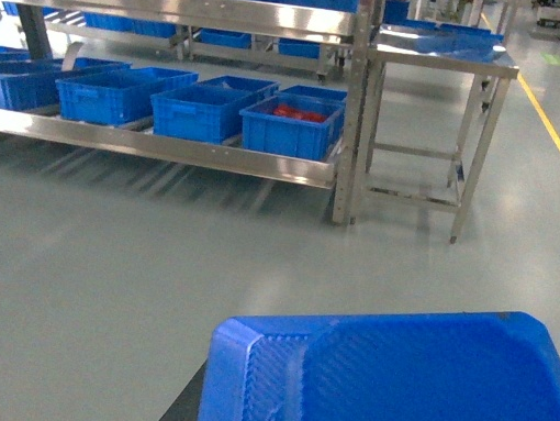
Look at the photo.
camera to the surface at (388, 46) distance pls
I need it in feet. Round it. Tell me briefly. Answer: Estimated at 6 feet.
Straight-line distance, the surface at (435, 319) to the surface at (388, 46) (feet)? Round it. Tell me briefly. Answer: I'd say 6 feet.
Which of the surface at (359, 211) or the surface at (410, 46) is the shorter distance from the camera? Tell me briefly. Answer: The surface at (410, 46) sits closer.
Taking depth into account, what's the distance between the surface at (410, 46) and the surface at (350, 205) (feet)? Round it. Tell me briefly. Answer: Around 2 feet.
Depth of the surface at (350, 205) from the viewer (feet)? Round it. Tell me briefly. Answer: I'd estimate 7 feet.
